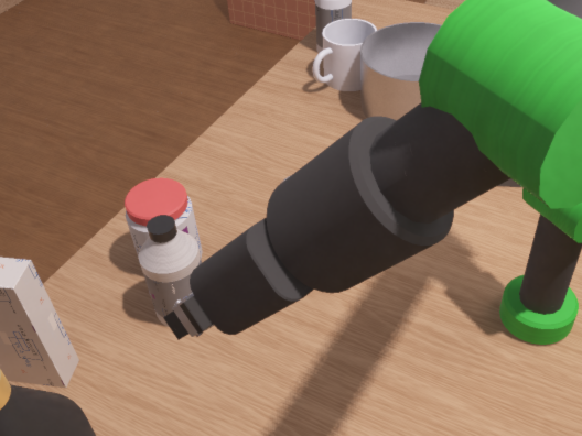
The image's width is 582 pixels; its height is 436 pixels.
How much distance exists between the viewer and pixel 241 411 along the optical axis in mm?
721

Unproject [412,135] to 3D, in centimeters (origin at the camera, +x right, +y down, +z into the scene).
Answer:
(5.0, -3.3, 28.5)

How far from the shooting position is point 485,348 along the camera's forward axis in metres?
0.76

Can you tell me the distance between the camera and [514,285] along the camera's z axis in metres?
0.78

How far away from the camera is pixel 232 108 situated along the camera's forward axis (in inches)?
44.37

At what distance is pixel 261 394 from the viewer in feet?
2.41

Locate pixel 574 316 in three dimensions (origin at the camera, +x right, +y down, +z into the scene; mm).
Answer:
(307, 107, 742)

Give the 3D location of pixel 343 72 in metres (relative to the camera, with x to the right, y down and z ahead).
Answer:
(0.084, -0.232, 1.119)

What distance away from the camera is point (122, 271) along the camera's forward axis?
879 mm

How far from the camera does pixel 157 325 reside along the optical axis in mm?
812

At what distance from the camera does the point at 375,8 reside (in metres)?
1.34

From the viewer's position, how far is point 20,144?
2.64m

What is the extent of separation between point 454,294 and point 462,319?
0.04 metres

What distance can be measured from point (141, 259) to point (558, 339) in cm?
46.2
